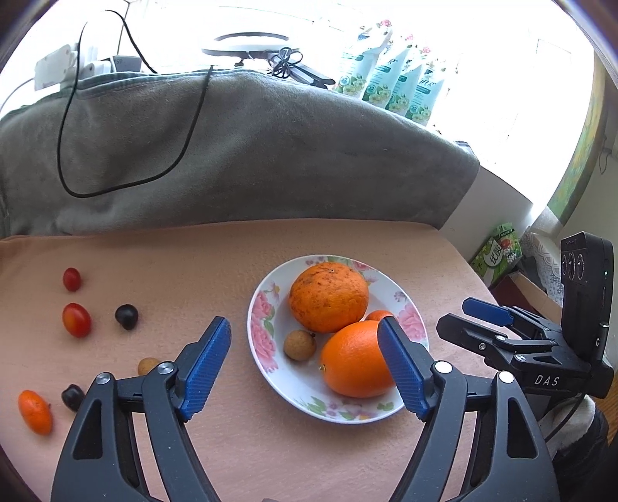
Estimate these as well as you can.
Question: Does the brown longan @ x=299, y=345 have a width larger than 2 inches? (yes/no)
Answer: No.

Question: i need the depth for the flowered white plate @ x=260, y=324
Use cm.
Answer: 19.3

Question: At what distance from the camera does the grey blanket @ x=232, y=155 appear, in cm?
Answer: 21.7

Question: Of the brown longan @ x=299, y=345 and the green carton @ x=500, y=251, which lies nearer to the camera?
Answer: brown longan

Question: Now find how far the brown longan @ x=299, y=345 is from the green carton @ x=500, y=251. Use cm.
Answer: 76.8

